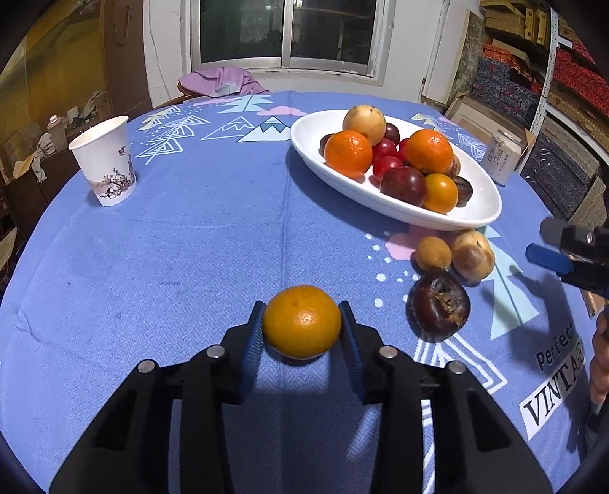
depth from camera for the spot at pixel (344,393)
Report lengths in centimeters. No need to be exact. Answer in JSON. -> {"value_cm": 11}
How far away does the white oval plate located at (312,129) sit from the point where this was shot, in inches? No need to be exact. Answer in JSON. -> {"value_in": 10}
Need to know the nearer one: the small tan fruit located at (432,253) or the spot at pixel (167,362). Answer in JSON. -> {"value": "spot at pixel (167,362)"}
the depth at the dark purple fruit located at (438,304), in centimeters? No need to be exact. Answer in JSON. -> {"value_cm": 12}
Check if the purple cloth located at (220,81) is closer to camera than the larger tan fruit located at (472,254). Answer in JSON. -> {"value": false}
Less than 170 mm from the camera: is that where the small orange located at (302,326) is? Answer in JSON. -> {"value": true}
